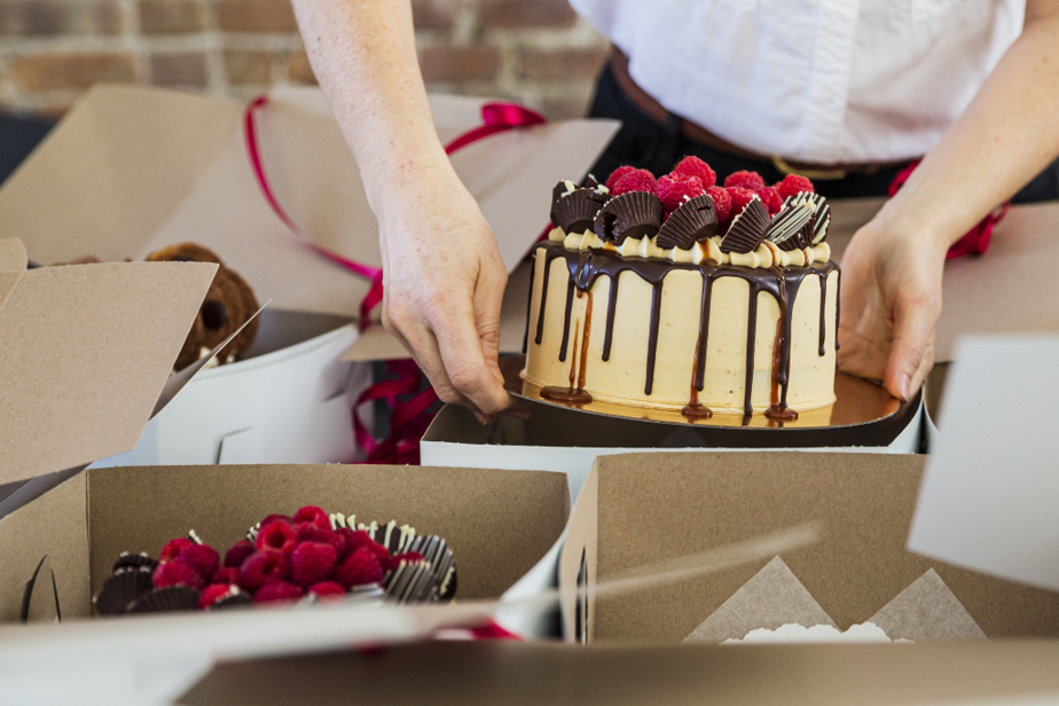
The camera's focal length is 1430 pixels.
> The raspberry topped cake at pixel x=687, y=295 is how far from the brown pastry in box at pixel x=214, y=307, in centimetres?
33.6 cm
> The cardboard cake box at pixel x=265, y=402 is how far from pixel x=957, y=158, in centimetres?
48.2 cm
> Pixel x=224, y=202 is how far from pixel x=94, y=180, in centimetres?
11.2 cm
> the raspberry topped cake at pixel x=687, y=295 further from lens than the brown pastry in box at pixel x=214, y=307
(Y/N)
N
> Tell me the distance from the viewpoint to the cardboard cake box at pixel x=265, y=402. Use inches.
35.0 in
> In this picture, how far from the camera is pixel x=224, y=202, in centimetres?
112.7 cm
